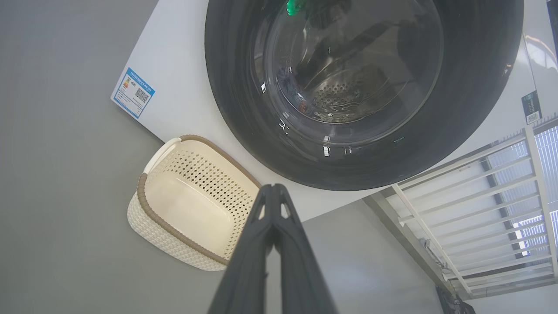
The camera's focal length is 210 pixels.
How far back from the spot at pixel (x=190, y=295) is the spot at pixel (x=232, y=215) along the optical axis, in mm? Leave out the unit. 148
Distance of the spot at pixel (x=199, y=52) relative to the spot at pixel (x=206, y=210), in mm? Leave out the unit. 368
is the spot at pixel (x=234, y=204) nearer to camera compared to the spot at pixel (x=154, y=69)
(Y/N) N
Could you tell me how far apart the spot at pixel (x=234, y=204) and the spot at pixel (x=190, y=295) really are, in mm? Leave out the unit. 215
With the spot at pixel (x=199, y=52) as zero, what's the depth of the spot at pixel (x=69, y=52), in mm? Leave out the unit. 82
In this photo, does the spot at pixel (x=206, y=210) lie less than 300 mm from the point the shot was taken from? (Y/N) N
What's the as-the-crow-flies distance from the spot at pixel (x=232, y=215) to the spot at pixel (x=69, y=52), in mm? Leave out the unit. 535
